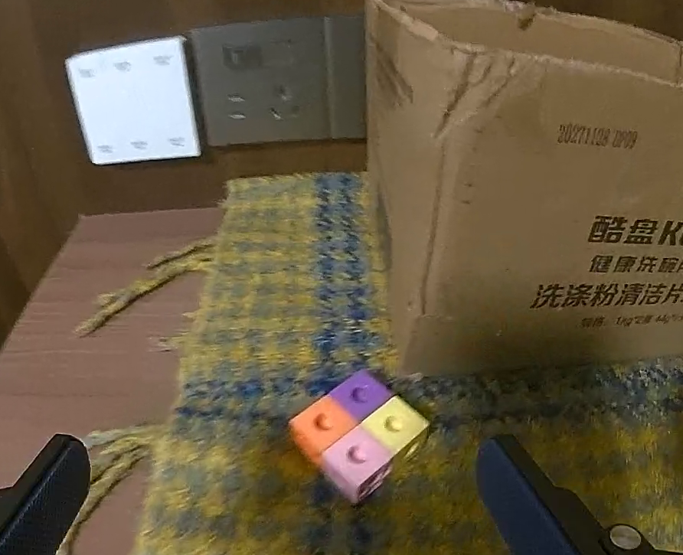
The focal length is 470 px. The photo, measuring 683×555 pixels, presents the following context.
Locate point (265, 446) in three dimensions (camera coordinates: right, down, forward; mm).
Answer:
(-31, 72, 189)

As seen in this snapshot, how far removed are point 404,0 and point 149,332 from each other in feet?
0.800

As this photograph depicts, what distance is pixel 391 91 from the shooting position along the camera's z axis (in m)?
0.188

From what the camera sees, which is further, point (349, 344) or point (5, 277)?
point (5, 277)

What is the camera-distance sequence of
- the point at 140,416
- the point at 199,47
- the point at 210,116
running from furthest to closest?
the point at 210,116 > the point at 199,47 > the point at 140,416

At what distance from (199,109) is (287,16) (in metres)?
0.089

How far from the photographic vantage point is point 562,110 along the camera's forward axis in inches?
5.19

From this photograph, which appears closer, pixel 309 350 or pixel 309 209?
pixel 309 350

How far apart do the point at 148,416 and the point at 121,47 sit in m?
0.237

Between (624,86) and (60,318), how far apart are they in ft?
1.063

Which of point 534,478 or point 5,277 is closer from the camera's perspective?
point 534,478

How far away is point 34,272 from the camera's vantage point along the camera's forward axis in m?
0.401

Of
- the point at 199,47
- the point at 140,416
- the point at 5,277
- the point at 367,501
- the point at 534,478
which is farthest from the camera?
the point at 5,277

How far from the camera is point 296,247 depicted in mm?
299

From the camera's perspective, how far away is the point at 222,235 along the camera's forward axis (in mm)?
308

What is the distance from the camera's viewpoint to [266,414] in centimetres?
20.2

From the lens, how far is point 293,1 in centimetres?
26.0

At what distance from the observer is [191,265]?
298 mm

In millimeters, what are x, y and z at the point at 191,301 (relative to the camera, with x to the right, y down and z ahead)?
(-91, 14, 277)

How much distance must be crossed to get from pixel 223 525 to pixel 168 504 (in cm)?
2.5

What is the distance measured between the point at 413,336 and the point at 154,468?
12.5cm

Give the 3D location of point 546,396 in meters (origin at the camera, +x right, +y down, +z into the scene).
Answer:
(0.100, 0.056, 0.208)

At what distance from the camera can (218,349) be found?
0.232 m
